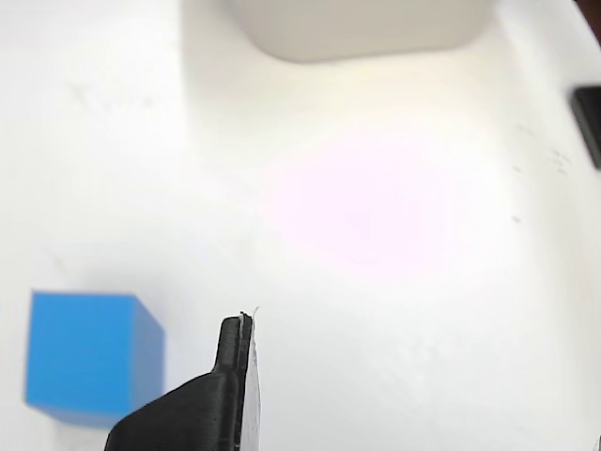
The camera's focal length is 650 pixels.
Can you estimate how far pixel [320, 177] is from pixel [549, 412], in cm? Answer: roughly 16.2 centimeters
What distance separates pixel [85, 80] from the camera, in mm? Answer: roughly 357 millimeters
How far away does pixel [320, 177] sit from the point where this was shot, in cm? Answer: roughly 32.4 centimeters
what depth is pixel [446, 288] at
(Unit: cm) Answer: roughly 29.6 centimeters
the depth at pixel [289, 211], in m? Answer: roughly 0.315 meters
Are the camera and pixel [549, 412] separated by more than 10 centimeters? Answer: yes
